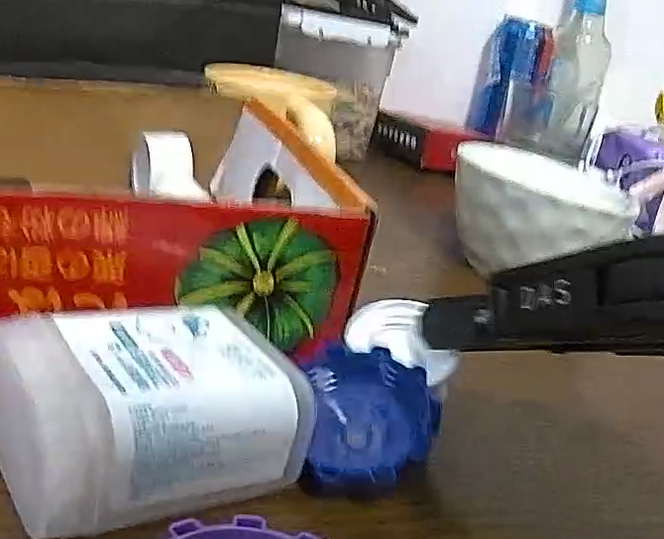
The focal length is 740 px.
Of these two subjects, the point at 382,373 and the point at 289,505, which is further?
the point at 382,373

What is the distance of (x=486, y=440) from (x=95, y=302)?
15.6 cm

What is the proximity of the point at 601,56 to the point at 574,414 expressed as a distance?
557mm

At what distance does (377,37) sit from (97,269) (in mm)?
440

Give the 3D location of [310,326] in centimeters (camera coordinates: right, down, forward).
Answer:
(-0.8, 2.1, 27.9)

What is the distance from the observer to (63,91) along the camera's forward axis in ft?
1.400

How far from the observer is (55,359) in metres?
0.184

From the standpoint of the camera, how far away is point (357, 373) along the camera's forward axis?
242 millimetres

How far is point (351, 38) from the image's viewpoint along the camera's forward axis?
61.2cm

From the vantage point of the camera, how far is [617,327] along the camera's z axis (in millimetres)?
159

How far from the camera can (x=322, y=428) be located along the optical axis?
228 mm

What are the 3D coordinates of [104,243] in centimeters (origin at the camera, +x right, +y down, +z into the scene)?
(-7.5, -1.0, 24.0)

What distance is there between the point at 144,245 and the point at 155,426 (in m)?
0.080

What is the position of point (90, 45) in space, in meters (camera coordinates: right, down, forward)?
(-0.187, -0.186, 0.557)

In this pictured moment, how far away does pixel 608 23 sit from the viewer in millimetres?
790

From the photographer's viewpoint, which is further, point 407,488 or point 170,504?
point 407,488

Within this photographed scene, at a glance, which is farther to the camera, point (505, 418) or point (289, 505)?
point (505, 418)

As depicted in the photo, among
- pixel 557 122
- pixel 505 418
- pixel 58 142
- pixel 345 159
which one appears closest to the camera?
pixel 505 418

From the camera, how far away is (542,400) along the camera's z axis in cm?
32.0

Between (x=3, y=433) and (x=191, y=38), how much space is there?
1.490ft

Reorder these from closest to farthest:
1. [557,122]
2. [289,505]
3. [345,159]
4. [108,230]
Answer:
1. [289,505]
2. [108,230]
3. [345,159]
4. [557,122]

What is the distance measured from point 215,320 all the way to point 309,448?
0.163 ft

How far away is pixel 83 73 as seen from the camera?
0.560 meters
